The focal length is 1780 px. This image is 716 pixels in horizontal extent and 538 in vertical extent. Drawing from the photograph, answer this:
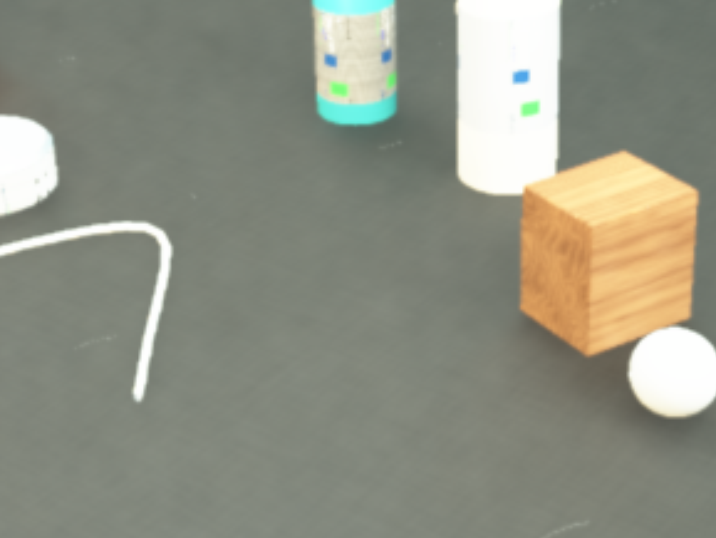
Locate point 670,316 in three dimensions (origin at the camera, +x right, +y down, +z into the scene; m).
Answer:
(0.165, 0.024, 0.972)

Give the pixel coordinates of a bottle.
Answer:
(509, 18)

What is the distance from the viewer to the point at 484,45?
1.07 m

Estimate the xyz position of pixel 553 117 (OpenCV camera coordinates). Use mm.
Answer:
(119, -93, 1106)

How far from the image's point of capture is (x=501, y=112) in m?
1.09

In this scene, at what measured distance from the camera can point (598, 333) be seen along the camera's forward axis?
0.95 m

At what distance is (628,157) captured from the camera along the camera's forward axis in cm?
97.7

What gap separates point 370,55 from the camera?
46.56 inches

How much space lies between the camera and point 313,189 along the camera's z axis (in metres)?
1.12

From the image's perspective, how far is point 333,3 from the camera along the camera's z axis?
1166 millimetres

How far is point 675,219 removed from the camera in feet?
3.09
